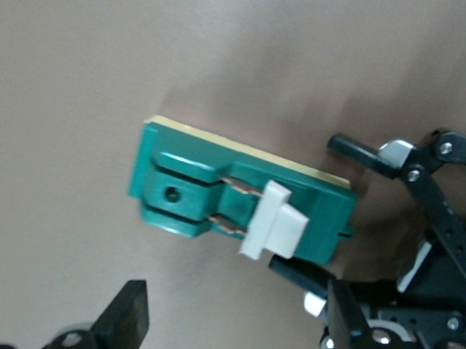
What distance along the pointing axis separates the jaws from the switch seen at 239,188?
1.1 inches more.

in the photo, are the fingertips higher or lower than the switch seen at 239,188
The fingertips are lower in the photo.

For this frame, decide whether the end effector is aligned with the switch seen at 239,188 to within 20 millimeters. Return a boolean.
false

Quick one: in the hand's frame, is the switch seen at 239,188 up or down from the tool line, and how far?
It's 1.7 inches up in the gripper's frame.

